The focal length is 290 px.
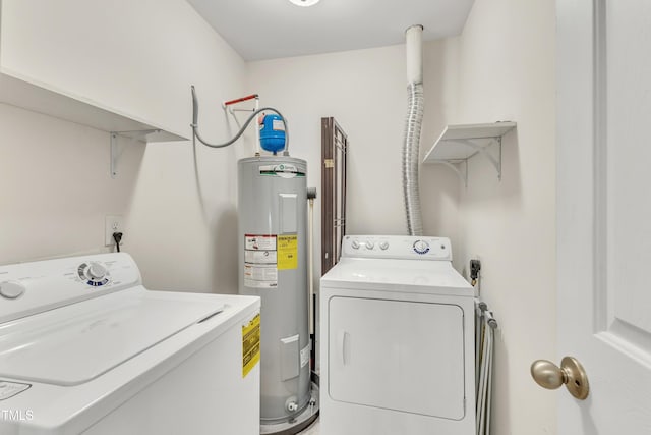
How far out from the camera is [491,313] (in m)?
1.51

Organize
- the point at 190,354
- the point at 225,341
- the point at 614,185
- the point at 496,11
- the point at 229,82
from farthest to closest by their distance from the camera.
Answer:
the point at 229,82 > the point at 496,11 > the point at 225,341 > the point at 190,354 > the point at 614,185

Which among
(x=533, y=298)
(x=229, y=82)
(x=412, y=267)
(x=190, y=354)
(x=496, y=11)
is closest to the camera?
(x=190, y=354)

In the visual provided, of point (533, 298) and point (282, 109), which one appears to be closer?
point (533, 298)

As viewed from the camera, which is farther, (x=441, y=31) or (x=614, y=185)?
(x=441, y=31)

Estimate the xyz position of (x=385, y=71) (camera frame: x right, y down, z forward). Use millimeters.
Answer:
(481, -1177, 2381)

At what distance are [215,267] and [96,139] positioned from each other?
1.09 metres

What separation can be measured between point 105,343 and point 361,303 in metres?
1.08

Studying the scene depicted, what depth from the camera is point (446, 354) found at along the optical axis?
4.57 ft

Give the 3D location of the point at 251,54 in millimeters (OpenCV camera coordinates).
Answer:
(-627, -1383, 2500)

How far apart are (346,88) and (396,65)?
16.8 inches

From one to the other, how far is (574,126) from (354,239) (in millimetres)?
1669

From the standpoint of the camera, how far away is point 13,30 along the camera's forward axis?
97cm

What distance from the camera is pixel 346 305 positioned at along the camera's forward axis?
4.98 ft

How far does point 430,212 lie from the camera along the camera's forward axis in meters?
2.33

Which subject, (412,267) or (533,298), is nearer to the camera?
(533,298)

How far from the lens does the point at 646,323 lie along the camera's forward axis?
15.5 inches

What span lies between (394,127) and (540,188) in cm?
151

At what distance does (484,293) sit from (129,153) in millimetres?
1991

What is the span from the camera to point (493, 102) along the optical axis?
1493mm

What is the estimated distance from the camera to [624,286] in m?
0.43

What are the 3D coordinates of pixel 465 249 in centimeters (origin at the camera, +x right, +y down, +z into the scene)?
(100, 22, 210)

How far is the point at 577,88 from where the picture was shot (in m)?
0.53
